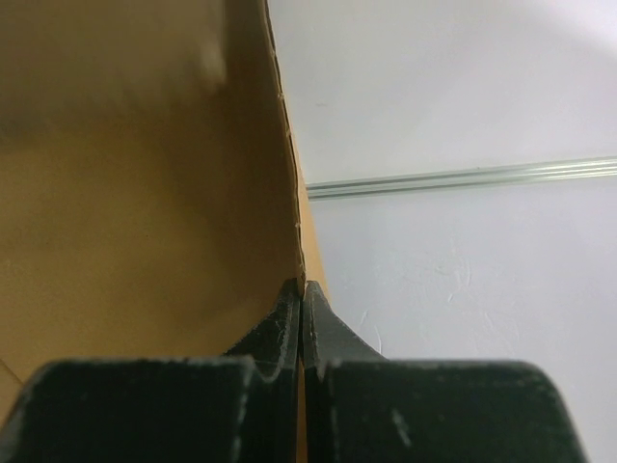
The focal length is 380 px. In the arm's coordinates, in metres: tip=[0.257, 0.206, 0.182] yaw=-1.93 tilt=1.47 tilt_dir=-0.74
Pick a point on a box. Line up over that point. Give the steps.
Box: at (155, 231)
Spot straight below the gripper: (114, 295)
Gap right in the picture ≈ -0.007 m, ignoring height (the point only appears right of the landing spot because of the viewpoint)
Gap up in the picture ≈ 0.026 m
Picture right, in the arm's axes = (cos(yaw), sin(yaw)) = (cos(-1.93), sin(-1.93)) = (-0.352, -0.936)
Picture up, in the arm's axes = (-sin(yaw), cos(yaw)) = (0.936, -0.352)
Move = gap right × picture right + gap up × picture up = -0.007 × (-0.352, -0.936) + 0.026 × (0.936, -0.352) = (0.027, -0.003) m
Goal = tip + move = (0.257, 0.206) + (0.027, -0.003) = (0.284, 0.203) m
Distance to move = √(0.027² + (-0.003)²) = 0.027 m
Already lined up (within 0.02 m)? 0.027 ≥ 0.02, so no
